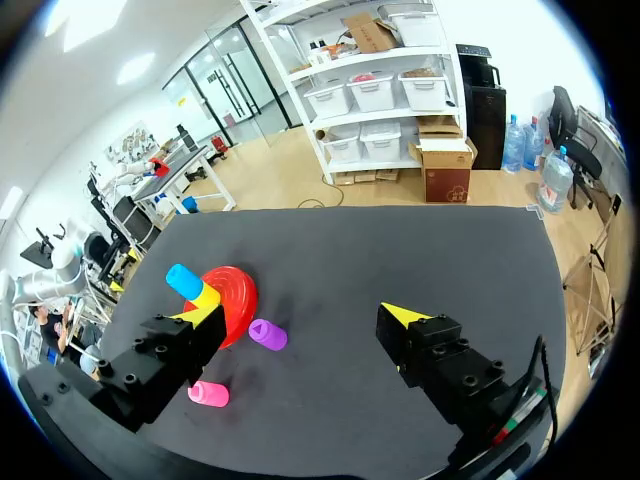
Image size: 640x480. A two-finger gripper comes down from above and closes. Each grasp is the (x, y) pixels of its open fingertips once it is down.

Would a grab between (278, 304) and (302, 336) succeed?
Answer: No

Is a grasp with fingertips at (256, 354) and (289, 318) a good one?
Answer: Yes

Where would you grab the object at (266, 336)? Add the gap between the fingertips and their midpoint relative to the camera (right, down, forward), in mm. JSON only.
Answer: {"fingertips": [[261, 352], [279, 320]], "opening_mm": 55, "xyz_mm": [-54, 145, 273]}

